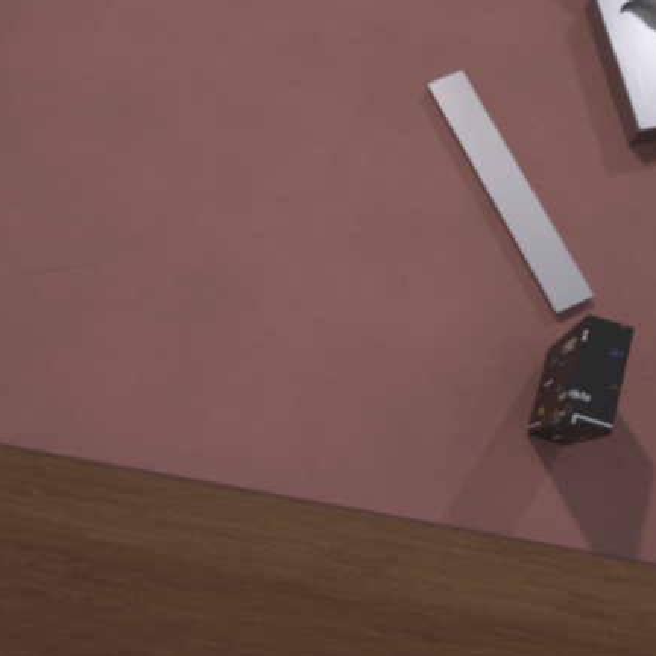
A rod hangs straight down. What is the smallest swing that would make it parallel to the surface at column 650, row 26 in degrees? 90°
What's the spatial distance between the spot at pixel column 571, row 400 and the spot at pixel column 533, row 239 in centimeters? 10.3 cm
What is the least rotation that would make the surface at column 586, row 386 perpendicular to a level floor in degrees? 90°
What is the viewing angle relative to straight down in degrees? 15°
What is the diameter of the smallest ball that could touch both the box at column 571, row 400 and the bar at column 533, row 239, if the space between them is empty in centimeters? 1.6 cm
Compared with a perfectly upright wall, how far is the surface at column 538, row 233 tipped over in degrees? 90°
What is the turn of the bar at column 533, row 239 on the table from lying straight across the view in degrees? 66°
